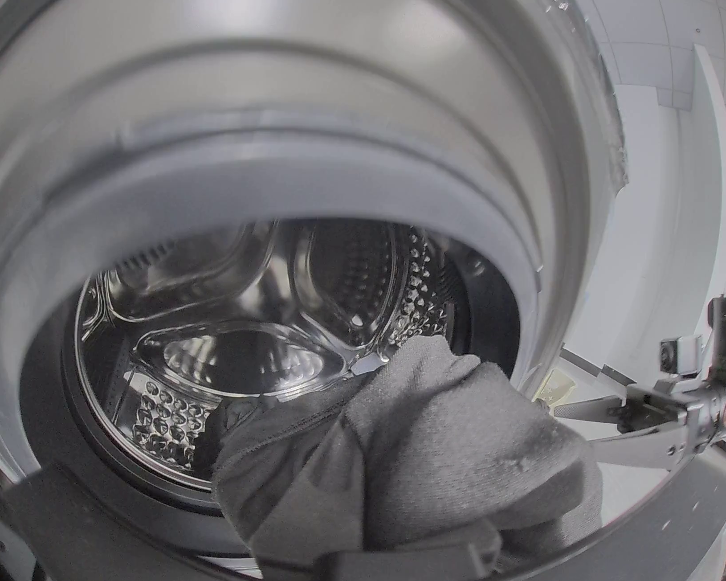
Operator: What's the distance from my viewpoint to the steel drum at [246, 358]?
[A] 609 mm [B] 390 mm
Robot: [B]
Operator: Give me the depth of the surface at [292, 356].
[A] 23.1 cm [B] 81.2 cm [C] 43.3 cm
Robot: [C]
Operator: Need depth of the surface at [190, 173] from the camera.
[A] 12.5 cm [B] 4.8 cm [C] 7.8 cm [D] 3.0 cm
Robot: [D]
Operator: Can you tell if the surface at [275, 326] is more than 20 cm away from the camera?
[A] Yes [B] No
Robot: [A]
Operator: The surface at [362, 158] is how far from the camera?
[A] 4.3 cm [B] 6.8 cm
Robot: [A]
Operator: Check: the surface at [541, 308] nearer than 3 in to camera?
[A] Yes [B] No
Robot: [B]
